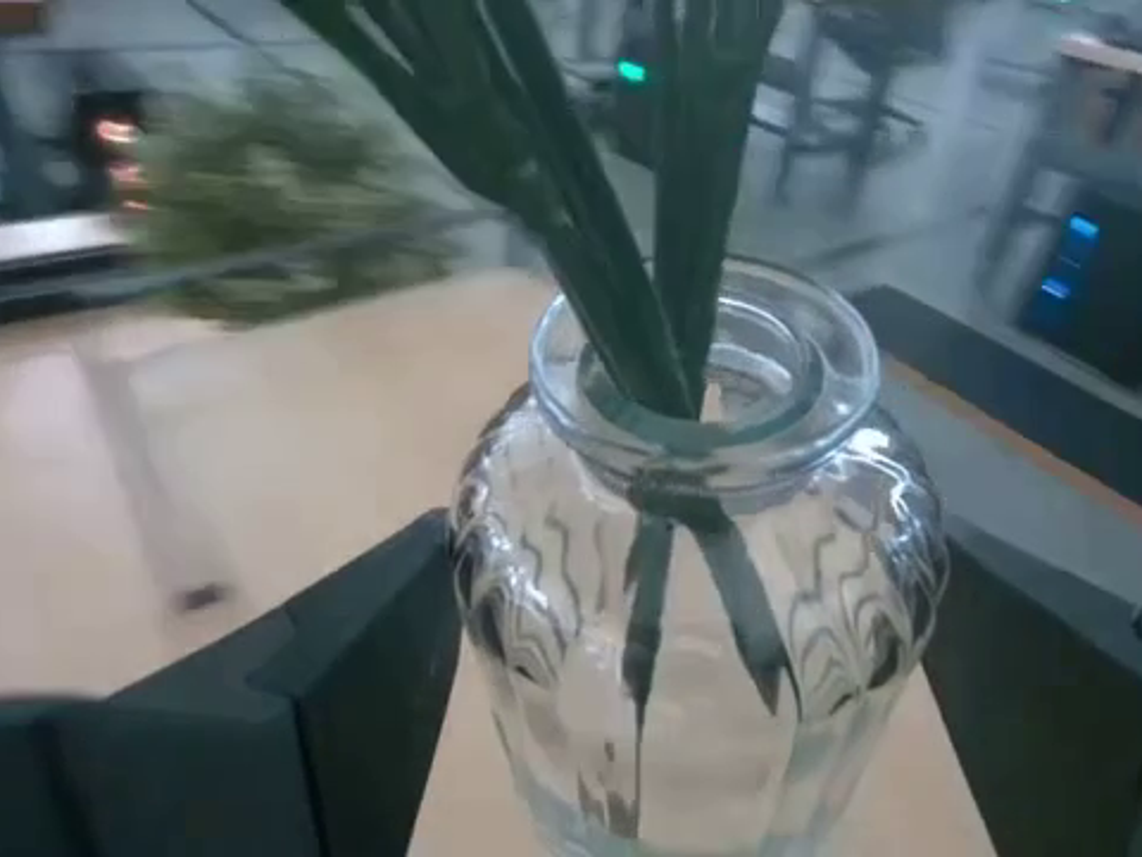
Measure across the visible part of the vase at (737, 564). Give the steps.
Physical size ~ 5.8 cm
Endpoints: (464, 626), (937, 519)
Apparent size = sqrt((937 - 464)**2 + (626 - 519)**2) = 485 px
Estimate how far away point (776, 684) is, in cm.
8.3
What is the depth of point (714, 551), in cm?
8.3
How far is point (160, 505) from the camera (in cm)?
44.3
